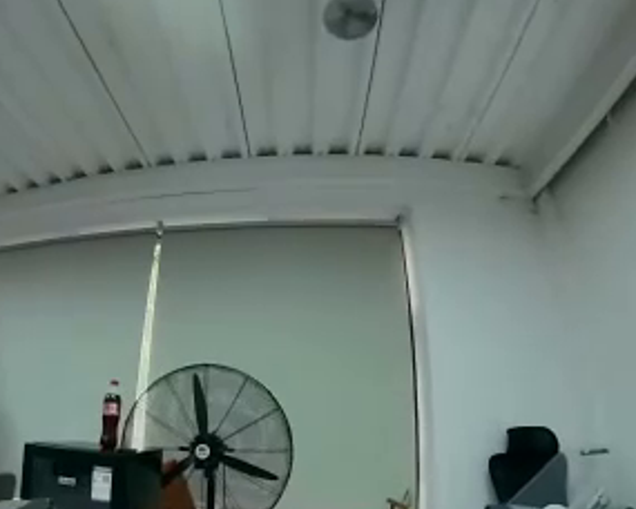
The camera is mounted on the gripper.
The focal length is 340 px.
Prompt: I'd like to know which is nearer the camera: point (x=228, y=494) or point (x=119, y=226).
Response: It's point (x=228, y=494).

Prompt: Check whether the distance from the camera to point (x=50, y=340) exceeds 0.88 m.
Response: yes

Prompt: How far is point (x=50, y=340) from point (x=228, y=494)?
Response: Roughly 1.84 m.

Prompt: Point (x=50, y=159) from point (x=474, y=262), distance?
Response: Somewhere around 3.00 m.

